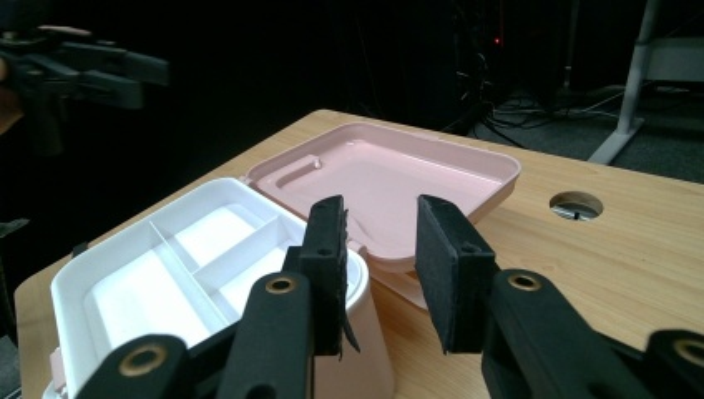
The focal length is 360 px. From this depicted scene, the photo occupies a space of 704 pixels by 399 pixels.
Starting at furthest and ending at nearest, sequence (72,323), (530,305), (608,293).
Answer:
1. (608,293)
2. (72,323)
3. (530,305)

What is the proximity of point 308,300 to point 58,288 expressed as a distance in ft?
0.945

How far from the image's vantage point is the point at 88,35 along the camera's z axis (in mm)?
354

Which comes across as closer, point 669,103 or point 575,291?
point 575,291

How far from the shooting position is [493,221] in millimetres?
395

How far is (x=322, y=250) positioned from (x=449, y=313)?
0.030 m

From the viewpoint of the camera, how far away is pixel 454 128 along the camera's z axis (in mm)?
1706

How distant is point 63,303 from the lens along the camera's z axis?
9.77 inches

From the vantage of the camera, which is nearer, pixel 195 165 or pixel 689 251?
pixel 689 251

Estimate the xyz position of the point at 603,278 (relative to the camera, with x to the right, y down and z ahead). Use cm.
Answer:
(21.8, 6.8, 30.9)

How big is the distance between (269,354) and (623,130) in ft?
6.091

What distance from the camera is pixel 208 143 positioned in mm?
1303

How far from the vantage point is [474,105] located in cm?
184.4

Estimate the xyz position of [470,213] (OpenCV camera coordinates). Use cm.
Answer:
(8.1, 1.0, 24.4)

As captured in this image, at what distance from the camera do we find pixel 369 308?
20.8 centimetres

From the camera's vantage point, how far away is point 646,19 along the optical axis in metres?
1.231

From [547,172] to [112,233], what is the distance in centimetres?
64.6
